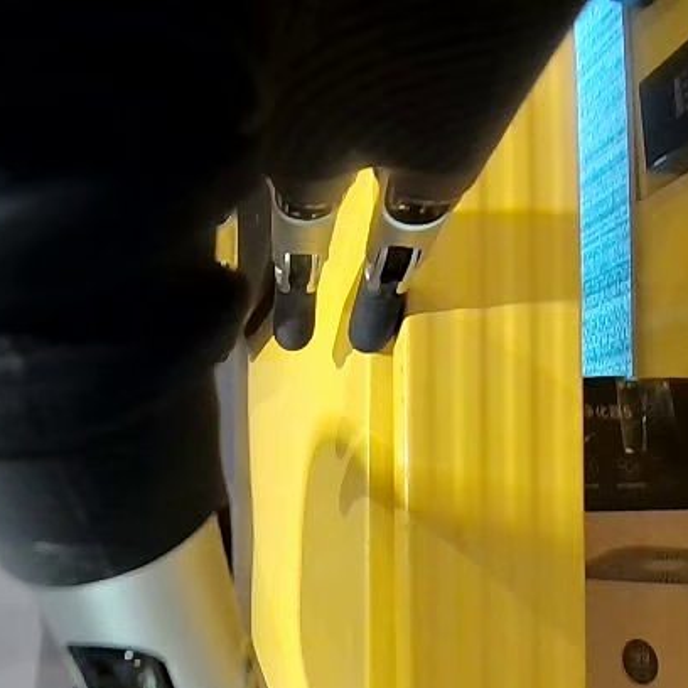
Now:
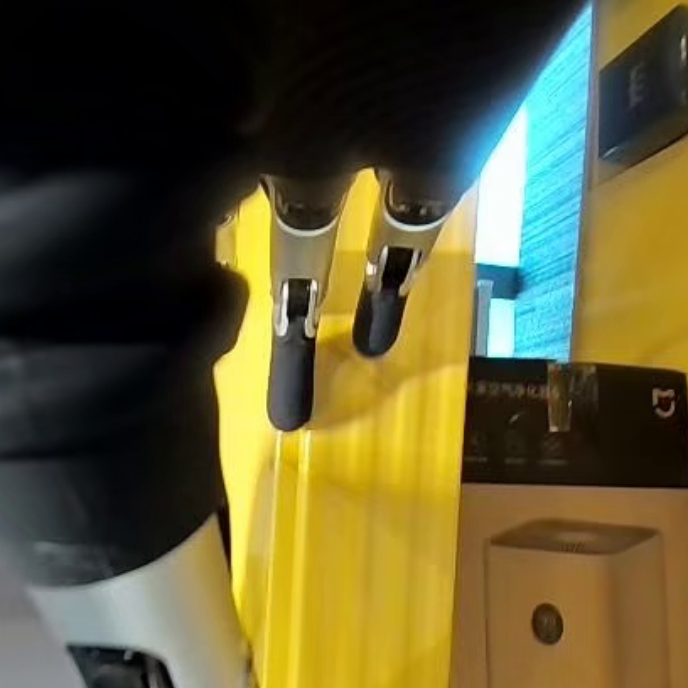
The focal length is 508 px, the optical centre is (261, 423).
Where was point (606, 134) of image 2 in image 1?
[652, 144]
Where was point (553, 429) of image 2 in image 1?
[629, 450]
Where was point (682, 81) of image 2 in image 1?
out of view
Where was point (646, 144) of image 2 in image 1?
out of view
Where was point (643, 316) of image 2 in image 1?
out of view
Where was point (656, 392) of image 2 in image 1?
out of view
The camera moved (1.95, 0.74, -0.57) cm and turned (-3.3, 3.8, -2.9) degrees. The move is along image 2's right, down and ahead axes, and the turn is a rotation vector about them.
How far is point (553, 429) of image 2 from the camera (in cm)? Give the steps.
Match in image 1: (629, 450)
Lens distortion: small
Without the rotation = (629, 450) rotated by (3.3, -3.8, 2.9) degrees = (578, 437)
Parallax in x = 578 - 553 = 25 px
Pixels from centre = 578 - 261 = 317 px
Depth = (focal length · move right - pixels from centre · move ahead) / parallax = (508 · 1.95 - 317 · (-0.57)) / 25 = (990.6 - (-180.69)) / 25 = 1171.29 / 25 = 46.9 cm
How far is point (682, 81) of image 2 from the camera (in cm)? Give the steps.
Match in image 1: out of view, so can't triangulate
Estimated depth ≈ 44.7 cm
